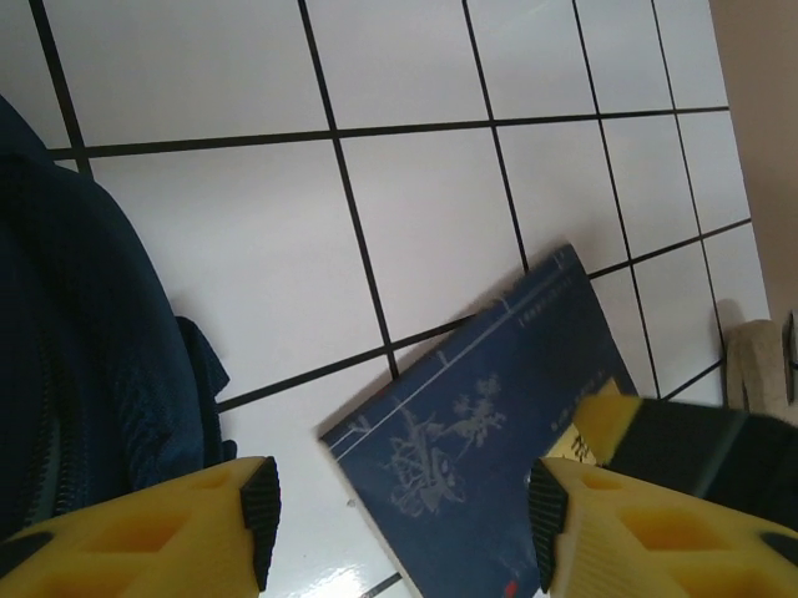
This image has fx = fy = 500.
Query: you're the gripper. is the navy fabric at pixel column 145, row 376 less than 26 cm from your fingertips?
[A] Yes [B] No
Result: A
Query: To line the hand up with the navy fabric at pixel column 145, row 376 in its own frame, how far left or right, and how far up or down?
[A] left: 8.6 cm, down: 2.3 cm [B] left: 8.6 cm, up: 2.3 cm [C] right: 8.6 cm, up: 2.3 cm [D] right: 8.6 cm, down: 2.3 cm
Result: A
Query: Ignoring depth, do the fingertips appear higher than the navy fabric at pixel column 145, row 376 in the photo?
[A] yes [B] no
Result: B
